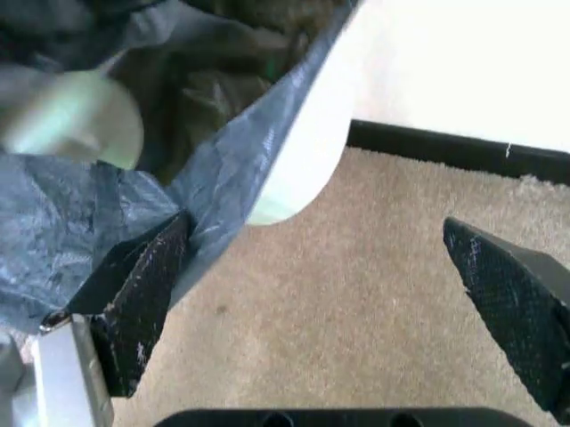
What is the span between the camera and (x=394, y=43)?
412mm

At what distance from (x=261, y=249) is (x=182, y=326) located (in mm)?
167

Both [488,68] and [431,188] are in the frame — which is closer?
[488,68]

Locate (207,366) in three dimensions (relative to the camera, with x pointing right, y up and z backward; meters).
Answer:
(-0.116, -0.176, -0.448)

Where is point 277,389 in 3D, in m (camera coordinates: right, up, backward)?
(-0.007, -0.187, -0.415)

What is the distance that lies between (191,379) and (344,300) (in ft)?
0.841

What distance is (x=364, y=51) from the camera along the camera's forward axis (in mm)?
437

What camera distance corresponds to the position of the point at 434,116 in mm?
467

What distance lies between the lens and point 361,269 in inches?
18.77

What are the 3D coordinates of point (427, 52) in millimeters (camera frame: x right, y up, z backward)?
(203, 173, -403)

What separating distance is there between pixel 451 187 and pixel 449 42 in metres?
0.195

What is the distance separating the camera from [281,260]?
0.512 m

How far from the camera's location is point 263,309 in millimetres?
473

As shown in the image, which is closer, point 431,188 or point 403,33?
point 403,33

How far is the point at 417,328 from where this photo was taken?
417 mm

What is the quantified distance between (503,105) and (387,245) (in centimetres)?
22.3

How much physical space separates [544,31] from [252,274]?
463 millimetres

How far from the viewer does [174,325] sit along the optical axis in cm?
49.4

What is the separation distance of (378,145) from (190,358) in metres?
0.437

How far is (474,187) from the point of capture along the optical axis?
491 millimetres
